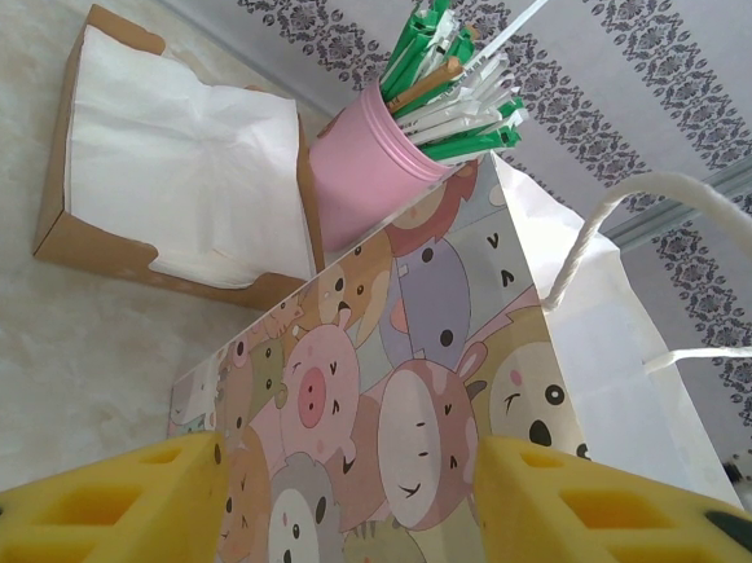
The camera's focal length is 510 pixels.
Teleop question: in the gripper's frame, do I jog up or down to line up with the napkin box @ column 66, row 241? Move down.
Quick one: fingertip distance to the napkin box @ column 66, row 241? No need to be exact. 29 centimeters in a straight line.
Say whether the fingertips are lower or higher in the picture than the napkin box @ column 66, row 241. The fingertips are lower in the picture.
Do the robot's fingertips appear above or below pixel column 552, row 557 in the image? In the image, the robot's fingertips are above pixel column 552, row 557.
